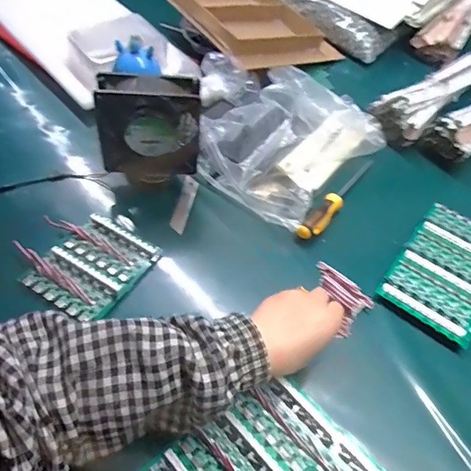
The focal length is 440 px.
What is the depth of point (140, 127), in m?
0.537
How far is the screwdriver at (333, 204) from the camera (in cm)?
61.2
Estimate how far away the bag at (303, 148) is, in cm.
63.4
